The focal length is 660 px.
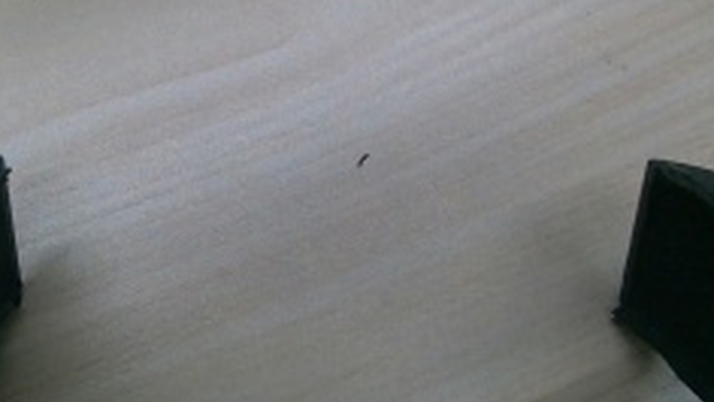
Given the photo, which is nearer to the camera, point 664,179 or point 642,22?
point 664,179

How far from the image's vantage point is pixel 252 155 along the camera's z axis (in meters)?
0.11

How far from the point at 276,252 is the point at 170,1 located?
0.05 m

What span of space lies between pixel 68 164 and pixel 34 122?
0.01m

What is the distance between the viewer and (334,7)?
0.12 metres

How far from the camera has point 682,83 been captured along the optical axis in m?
0.12

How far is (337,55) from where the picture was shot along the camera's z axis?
118mm

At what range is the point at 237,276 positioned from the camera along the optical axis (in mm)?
100

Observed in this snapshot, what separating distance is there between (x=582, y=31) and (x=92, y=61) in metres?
0.09

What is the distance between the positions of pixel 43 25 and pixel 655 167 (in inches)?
3.98

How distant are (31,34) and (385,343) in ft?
0.27

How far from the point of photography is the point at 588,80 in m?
0.12

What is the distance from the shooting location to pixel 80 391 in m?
0.09

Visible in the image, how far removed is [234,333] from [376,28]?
0.200 feet

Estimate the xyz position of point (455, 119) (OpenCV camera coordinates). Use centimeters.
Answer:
(1.6, -1.4, 11.6)

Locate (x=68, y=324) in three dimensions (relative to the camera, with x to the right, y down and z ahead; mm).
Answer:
(-43, 18, 93)

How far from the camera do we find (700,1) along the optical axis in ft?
0.44

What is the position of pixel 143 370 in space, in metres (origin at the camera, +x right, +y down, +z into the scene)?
(-0.031, 0.024, 0.093)

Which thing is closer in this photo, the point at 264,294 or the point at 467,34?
the point at 264,294

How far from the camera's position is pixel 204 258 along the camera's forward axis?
0.10 meters
